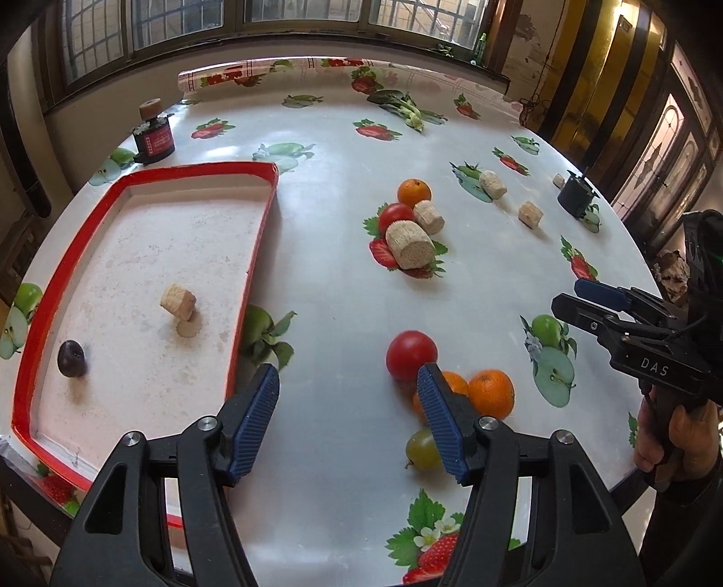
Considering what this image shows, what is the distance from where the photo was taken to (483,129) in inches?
19.71

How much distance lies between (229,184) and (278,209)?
0.07 meters

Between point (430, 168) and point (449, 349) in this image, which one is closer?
point (449, 349)

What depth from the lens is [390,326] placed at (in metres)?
0.20

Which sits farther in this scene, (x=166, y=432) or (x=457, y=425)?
(x=166, y=432)

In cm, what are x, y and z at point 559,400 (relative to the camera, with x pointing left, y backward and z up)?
(-18.3, -17.5, -8.9)

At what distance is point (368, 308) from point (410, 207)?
124 mm

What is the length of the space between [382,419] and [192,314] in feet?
0.49

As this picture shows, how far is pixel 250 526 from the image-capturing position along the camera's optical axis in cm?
11.2

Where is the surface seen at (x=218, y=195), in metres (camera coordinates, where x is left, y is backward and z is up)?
(0.135, -0.256, 0.106)

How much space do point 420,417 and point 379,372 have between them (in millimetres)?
41

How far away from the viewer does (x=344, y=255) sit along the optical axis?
0.755ft

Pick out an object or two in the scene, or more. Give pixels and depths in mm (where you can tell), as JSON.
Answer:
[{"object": "dark plum", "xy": [71, 358]}, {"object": "cork-like chunk", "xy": [177, 302], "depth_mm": 162}, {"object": "counter", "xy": [326, 149], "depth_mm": 331}, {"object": "green grape", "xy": [423, 449], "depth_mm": 133}]

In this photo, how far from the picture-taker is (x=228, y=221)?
23.6 centimetres

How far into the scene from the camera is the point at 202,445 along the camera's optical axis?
2.50 inches

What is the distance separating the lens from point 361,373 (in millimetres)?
177

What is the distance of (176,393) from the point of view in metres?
0.15

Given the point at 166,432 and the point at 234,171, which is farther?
the point at 234,171
